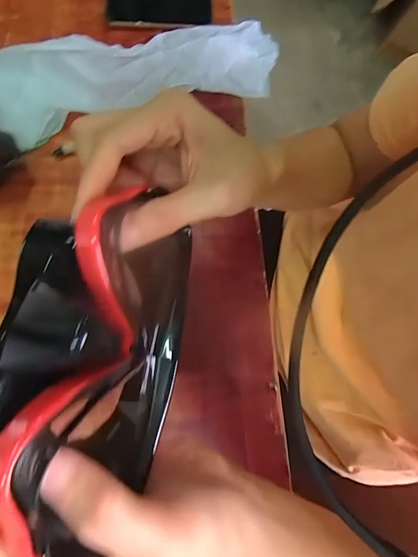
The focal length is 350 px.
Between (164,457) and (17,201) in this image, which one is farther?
(17,201)

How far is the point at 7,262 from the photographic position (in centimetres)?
36.0

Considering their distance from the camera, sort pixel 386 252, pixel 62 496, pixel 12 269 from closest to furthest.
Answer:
pixel 62 496 < pixel 386 252 < pixel 12 269

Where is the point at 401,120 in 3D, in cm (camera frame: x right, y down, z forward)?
(15.0, -12.7, 27.7)

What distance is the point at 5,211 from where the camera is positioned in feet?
1.22

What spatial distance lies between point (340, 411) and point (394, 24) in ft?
4.63

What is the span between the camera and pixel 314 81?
135.3cm

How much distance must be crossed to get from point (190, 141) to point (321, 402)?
350 millimetres

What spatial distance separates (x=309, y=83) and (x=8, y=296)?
4.647 feet

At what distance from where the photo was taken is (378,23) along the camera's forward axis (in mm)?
1202

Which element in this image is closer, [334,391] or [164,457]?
[164,457]

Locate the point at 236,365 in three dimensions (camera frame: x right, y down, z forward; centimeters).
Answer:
(2.4, 8.2, 38.1)

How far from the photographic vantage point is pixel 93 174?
15.4cm

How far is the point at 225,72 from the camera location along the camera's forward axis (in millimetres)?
428

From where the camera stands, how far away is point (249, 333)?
38.8cm

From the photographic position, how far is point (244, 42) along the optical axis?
0.44 m

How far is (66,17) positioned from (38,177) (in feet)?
0.84

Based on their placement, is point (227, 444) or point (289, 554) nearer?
point (289, 554)

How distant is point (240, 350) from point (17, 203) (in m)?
0.30

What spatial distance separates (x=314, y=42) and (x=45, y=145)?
65.71 inches

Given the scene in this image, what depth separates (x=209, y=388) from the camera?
37.2 centimetres

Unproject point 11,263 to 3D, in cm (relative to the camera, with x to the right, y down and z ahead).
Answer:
(-21.8, -1.8, 36.2)

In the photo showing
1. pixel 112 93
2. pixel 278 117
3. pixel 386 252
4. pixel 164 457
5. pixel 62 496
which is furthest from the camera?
pixel 278 117
